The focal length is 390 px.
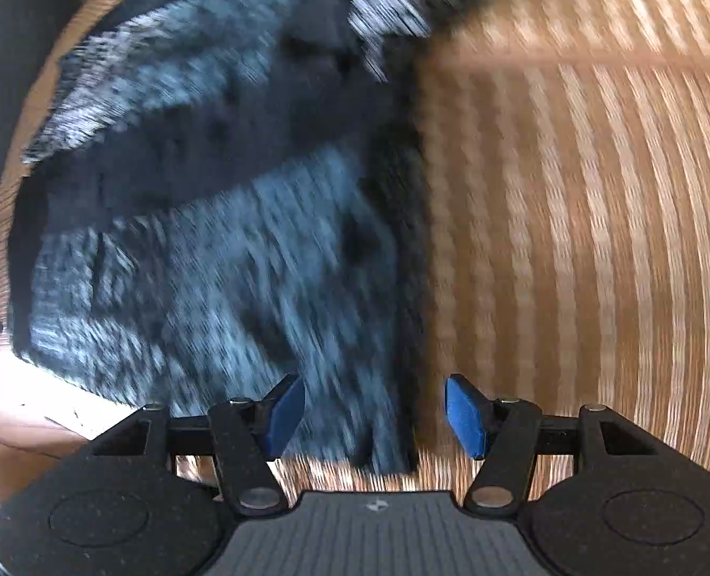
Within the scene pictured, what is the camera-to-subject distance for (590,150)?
169 mm

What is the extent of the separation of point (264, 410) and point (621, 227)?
0.590ft

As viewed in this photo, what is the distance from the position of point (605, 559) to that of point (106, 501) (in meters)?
0.08

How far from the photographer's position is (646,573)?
0.103ft

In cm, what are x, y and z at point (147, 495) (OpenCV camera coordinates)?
(-3.6, 3.5, 5.4)

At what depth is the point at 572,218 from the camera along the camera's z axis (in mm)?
172

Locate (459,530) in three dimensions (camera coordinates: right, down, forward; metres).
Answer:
(0.015, 0.036, 0.050)

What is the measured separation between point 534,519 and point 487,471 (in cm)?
1.6

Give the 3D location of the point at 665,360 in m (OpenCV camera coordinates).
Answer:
(0.155, 0.035, 0.150)

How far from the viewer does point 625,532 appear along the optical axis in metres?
0.04

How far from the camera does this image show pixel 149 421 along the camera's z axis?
8.1 centimetres

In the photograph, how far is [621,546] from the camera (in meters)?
0.04

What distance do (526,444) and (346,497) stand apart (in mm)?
40

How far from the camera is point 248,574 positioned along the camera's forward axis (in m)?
0.04

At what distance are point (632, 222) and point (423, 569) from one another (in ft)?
0.62

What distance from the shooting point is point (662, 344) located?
0.15m

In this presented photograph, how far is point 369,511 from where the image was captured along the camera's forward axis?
5.5 cm

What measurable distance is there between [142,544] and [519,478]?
0.210 ft
